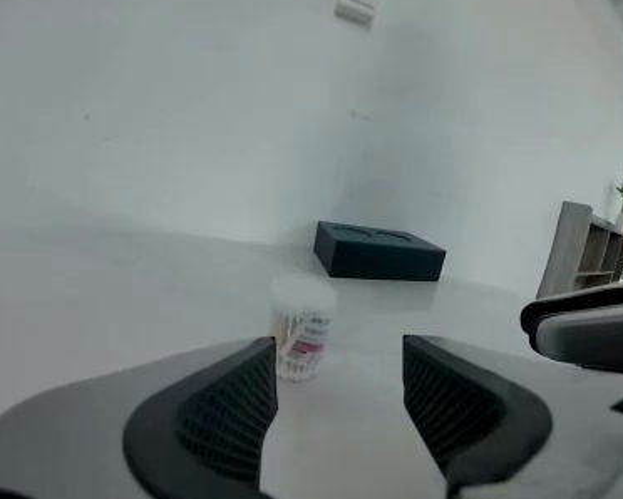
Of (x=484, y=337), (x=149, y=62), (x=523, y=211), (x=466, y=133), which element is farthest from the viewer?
(x=523, y=211)

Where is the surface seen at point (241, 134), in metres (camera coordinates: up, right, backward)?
(0.226, -0.144, -0.471)

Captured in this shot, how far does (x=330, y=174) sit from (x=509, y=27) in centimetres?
78.9

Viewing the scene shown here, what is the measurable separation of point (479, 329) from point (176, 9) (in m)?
0.817

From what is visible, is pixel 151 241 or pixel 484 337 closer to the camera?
pixel 484 337

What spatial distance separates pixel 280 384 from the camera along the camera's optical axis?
0.678 ft

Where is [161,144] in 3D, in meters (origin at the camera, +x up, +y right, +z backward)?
(0.199, -0.304, -0.449)

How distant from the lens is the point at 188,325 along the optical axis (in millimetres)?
260

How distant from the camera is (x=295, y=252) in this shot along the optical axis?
536 mm

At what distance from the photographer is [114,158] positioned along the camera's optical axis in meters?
0.437

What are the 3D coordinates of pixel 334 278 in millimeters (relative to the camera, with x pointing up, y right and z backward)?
(-51, 38, -437)

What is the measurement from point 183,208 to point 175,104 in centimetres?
20.9

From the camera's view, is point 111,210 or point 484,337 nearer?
point 484,337

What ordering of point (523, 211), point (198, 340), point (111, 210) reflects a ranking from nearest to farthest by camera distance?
point (198, 340) → point (111, 210) → point (523, 211)

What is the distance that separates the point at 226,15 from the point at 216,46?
72 mm

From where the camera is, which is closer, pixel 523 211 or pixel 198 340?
pixel 198 340

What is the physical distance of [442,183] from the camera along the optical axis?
0.585 m

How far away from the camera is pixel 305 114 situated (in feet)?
1.574

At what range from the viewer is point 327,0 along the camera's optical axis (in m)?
0.401

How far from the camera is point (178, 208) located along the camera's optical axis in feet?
1.619

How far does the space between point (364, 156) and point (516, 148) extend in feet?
1.773

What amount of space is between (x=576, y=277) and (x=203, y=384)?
121.1 centimetres

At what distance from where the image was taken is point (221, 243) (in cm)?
50.3
